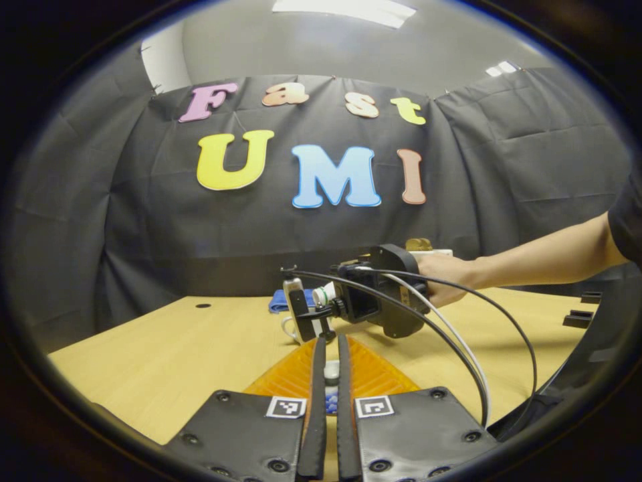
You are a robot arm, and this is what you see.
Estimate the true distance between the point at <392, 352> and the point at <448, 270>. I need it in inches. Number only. 7.9
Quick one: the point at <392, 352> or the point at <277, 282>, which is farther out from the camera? point at <277, 282>
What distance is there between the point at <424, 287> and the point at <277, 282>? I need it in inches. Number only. 26.5
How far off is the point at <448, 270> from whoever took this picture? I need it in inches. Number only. 10.5
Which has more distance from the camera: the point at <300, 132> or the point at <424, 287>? point at <300, 132>
